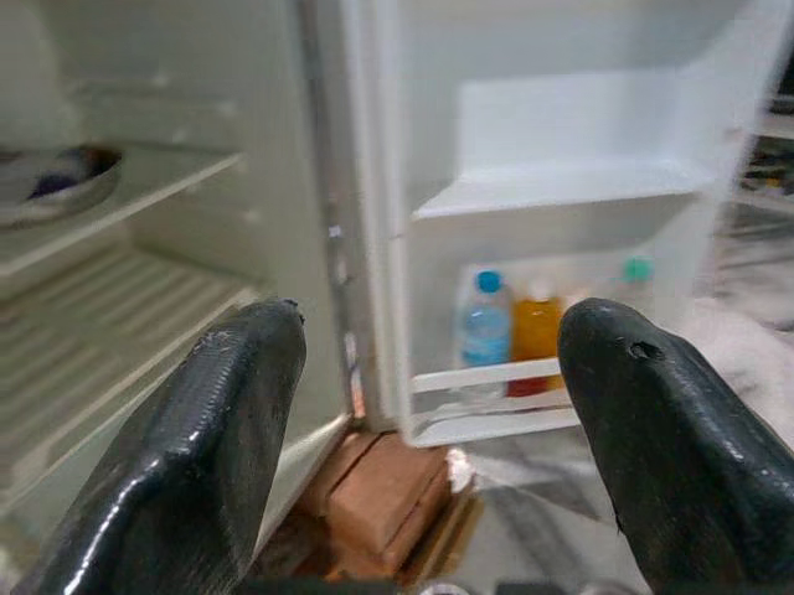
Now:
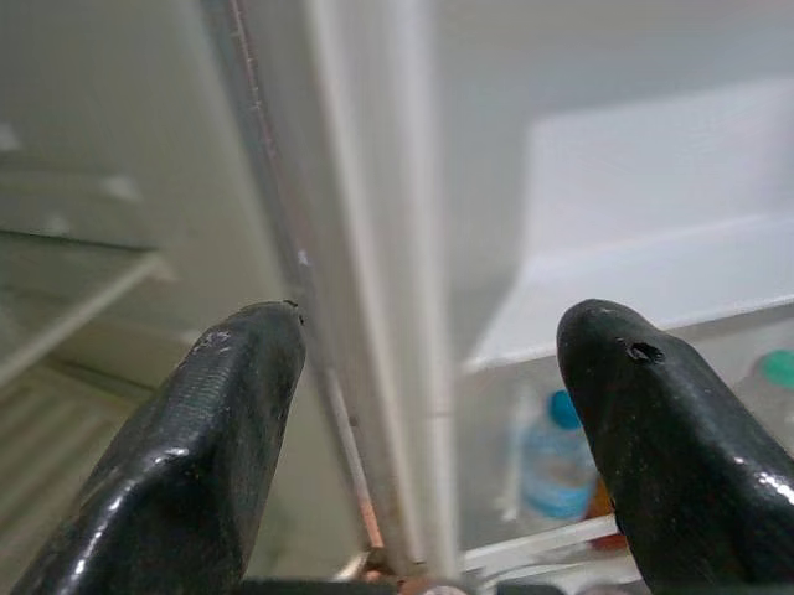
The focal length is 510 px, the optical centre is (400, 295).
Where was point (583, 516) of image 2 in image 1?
[500, 364]
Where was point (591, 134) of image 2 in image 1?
[496, 92]
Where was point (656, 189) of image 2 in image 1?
[540, 131]
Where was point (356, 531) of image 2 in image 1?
[346, 385]
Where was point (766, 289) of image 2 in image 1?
[598, 191]
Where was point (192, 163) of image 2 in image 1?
[272, 91]
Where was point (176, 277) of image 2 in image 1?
[250, 169]
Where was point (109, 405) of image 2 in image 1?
[187, 272]
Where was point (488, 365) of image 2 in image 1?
[431, 214]
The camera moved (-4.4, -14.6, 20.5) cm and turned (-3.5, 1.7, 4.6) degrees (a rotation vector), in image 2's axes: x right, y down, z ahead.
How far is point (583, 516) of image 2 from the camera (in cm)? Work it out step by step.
In image 1: (500, 364)
Lens distortion: small
With the camera's turn undone = (500, 364) rotated by (3.5, -1.7, -4.6) degrees = (488, 325)
Parallax in y = 325 - 516 = -191 px
Pixels from centre = 325 - 295 = 30 px
Depth = (focal length × move down - pixels from centre × move ahead) / parallax = (510 × (-14.6) - 30 × 20.5) / (-191) = (-7446 - 615) / (-191) = -8061 / (-191) = 42.2 cm
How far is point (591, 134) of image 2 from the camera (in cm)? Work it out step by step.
In image 1: (496, 92)
Lens distortion: small
With the camera's turn undone = (496, 92) rotated by (3.5, -1.7, -4.6) degrees = (465, 49)
Parallax in x = 465 - 591 = -126 px
Pixels from centre = 465 - 400 = 65 px
Depth = (focal length × move right - pixels from centre × move ahead) / parallax = (510 × (-4.4) - 65 × 20.5) / (-126) = (-2244 - 1332.5) / (-126) = -3576.5 / (-126) = 28.4 cm
